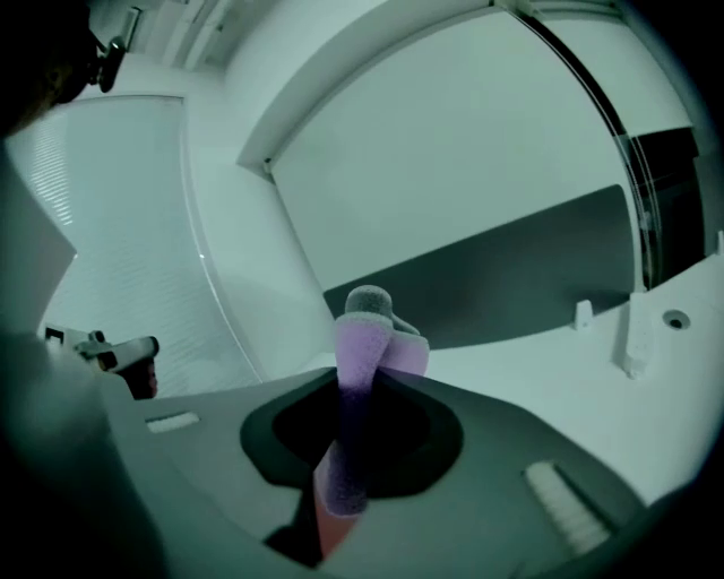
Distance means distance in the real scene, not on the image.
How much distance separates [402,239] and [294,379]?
22.41 inches

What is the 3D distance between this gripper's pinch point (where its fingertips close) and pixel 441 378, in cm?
32.0

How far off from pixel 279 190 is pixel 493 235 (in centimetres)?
94.1

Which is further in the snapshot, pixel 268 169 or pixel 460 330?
pixel 268 169

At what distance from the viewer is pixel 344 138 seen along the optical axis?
1.801 feet

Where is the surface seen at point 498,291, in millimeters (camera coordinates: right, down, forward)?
(289, 15, 298)

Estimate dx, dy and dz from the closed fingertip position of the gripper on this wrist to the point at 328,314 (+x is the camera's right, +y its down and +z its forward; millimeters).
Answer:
(-156, 112, 790)

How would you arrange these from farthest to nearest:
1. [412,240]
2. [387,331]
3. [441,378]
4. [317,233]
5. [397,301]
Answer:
1. [317,233]
2. [412,240]
3. [397,301]
4. [441,378]
5. [387,331]

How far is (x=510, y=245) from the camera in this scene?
0.856 ft

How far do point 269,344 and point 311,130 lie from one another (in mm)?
942

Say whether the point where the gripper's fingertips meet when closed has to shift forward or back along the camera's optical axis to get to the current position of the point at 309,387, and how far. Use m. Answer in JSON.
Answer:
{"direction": "back", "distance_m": 0.035}

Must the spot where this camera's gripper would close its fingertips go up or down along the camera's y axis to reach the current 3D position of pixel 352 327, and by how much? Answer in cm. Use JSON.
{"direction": "up", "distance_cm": 3.1}

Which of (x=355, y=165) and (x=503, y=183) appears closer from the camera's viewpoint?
(x=503, y=183)

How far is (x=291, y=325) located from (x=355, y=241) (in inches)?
17.96

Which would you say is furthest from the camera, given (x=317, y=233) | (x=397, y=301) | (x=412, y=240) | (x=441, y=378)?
(x=317, y=233)

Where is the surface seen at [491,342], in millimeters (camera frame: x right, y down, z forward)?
(313, 137, 334)

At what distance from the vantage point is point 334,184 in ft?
2.088

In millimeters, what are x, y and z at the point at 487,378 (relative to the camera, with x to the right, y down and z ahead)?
(247, 182, 260)

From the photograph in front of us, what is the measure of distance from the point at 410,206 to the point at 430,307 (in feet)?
1.128

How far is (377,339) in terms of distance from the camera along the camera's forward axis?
84 mm

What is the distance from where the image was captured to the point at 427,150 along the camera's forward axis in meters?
0.440

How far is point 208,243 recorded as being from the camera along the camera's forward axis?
1.708 ft

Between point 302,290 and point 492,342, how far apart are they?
30.49 inches

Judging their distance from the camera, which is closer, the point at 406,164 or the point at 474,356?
the point at 474,356

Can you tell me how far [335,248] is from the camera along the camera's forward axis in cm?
72.9

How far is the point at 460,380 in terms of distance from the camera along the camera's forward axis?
0.953 feet

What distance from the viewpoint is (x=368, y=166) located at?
54.8 centimetres
